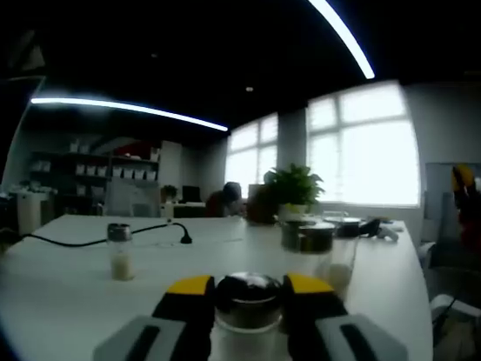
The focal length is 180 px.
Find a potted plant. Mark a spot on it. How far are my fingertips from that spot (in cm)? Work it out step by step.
Where the fingertips would meet: at (246, 267), depth: about 12.4 cm
Potted plant: at (294, 189), depth: about 101.0 cm
Ahead = object depth - fingertip depth = 101.0 - 12.4 = 88.6 cm
Right of the fingertips: about 25.1 cm
Down from the fingertips: about -9.3 cm
Straight-line distance = sqrt(ahead^2 + right^2 + down^2) = sqrt(88.6^2 + 25.1^2 + (-9.3)^2) = 92.6 cm
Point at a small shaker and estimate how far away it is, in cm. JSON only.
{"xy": [118, 233], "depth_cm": 22.5}
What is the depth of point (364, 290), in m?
0.229
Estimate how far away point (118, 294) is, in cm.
17.6
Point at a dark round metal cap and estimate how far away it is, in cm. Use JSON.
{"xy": [248, 296], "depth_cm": 9.5}
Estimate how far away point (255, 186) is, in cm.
120.1
